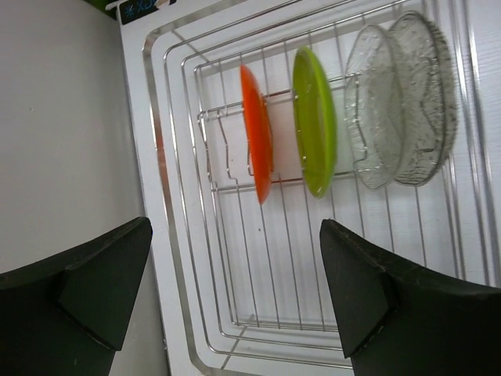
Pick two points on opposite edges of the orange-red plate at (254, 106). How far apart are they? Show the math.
Real size ≈ 12.5 cm
Edges: (248, 68), (268, 194)
Apparent size = sqrt((268 - 248)^2 + (194 - 68)^2) = 128 px
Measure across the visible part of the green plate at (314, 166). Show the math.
Real size ≈ 13.0 cm
Edges: (308, 49), (322, 195)
Apparent size = sqrt((322 - 308)^2 + (195 - 49)^2) = 147 px
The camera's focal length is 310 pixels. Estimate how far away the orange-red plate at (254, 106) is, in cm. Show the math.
Distance = focal length * real size / apparent size = 310 * 12.5 / 128 = 30.3 cm
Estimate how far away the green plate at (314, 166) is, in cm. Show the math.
Distance = focal length * real size / apparent size = 310 * 13.0 / 147 = 27.4 cm
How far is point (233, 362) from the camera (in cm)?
39.0
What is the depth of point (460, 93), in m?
0.32
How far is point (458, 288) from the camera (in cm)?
6.5
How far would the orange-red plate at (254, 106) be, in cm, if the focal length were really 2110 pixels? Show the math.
Distance = focal length * real size / apparent size = 2110 * 12.5 / 128 = 206.1 cm
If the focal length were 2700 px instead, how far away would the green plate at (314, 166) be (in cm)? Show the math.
Distance = focal length * real size / apparent size = 2700 * 13.0 / 147 = 238.8 cm
